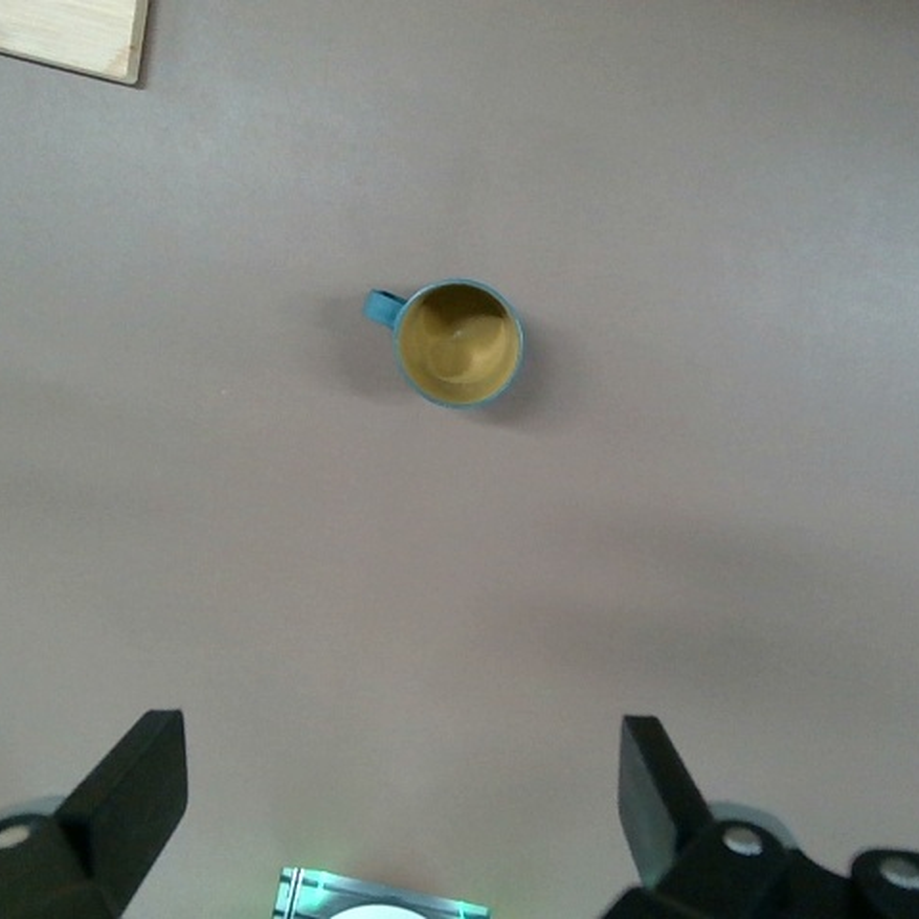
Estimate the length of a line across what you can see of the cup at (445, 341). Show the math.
Actual size ≈ 8.9 cm
Edge pixels: (438, 281), (454, 406)
Size in the image = √((454 - 438)² + (406 - 281)²) = 126 px
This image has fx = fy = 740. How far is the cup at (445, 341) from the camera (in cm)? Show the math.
Distance = focal length × actual size / size in the image = 740 × 8.9 / 126 = 52.3 cm
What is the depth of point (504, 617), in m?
0.607
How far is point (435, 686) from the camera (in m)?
0.621
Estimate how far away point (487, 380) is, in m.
0.544
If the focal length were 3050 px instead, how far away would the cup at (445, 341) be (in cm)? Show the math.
Distance = focal length × actual size / size in the image = 3050 × 8.9 / 126 = 215.4 cm
